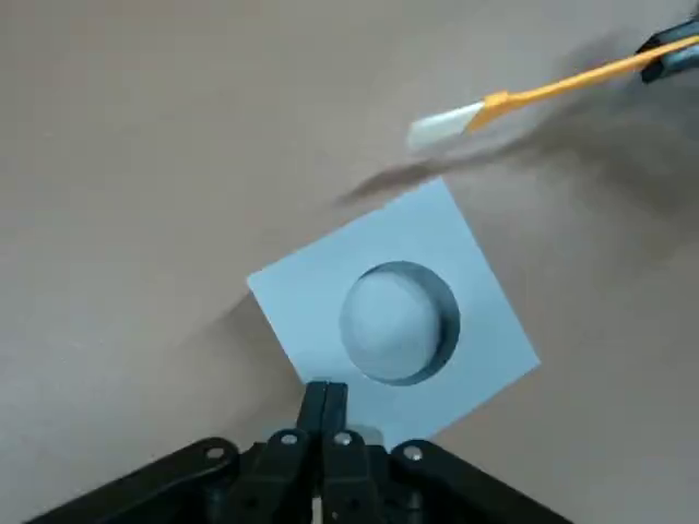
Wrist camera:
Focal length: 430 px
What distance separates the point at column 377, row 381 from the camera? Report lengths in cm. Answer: Roughly 16.7 cm from the viewpoint.
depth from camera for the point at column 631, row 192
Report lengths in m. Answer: Approximately 0.281 m.
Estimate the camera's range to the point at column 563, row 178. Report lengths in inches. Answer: About 10.8 in.
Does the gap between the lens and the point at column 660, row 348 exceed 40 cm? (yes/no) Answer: no
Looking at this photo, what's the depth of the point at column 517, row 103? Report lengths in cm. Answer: About 22.8 cm.
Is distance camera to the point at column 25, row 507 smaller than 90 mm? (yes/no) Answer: no
